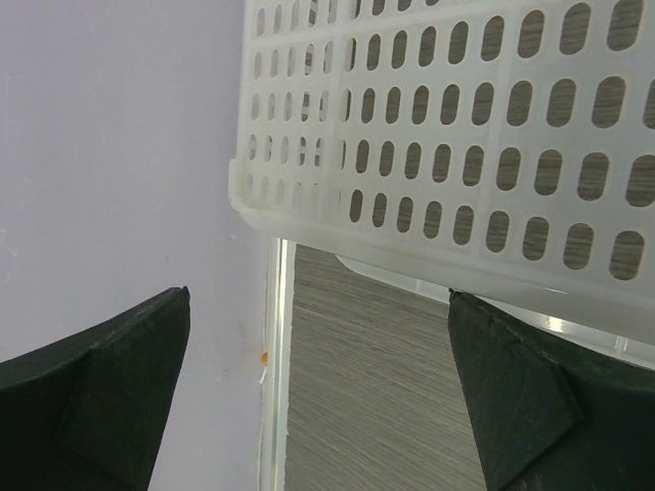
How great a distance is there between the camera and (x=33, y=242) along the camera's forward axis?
0.271m

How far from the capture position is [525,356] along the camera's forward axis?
9.4cm

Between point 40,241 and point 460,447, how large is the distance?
277mm

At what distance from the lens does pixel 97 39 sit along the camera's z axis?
273 millimetres

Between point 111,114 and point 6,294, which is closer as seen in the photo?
point 6,294

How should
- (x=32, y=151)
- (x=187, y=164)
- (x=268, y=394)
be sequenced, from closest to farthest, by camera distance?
(x=32, y=151), (x=187, y=164), (x=268, y=394)

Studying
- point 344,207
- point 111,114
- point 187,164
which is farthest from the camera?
point 187,164

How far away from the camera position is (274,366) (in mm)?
372

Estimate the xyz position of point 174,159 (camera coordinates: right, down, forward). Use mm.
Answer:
(-113, -64, 325)

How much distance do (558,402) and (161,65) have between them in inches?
12.32

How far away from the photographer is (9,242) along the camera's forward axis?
0.859ft

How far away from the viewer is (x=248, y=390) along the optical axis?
416 mm

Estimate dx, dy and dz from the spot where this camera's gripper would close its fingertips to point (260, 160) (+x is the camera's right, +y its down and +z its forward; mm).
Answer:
(-25, -54, 34)

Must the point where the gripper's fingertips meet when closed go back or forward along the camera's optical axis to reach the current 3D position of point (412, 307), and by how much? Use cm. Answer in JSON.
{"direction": "forward", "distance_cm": 10.2}

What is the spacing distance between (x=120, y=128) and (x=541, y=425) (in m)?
0.298

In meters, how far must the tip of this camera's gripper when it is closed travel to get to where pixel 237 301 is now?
0.253

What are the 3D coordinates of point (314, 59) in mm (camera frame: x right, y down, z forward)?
(-5, -69, 164)

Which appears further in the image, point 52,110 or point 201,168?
point 201,168

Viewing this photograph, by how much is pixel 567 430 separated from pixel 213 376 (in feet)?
1.141

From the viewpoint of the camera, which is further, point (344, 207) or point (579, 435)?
point (344, 207)

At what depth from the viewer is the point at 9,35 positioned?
0.793 ft

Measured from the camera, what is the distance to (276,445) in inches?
14.40

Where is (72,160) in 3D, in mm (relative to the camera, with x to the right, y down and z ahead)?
(-162, -54, 278)

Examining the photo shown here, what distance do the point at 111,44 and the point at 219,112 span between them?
0.087 metres

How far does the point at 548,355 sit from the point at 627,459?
2.8cm

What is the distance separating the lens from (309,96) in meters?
0.165

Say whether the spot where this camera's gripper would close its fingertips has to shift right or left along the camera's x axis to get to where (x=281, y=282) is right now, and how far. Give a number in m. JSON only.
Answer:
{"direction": "left", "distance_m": 0.031}
